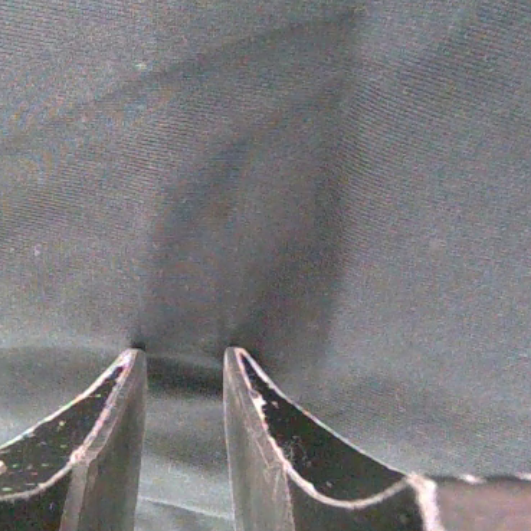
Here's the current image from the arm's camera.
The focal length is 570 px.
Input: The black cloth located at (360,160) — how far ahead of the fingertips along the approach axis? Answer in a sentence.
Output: Along the gripper's pointing direction, the black cloth lies ahead of the fingertips by 1.6 centimeters.
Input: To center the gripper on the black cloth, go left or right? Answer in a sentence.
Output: With respect to the fingers, the black cloth is located on the right.
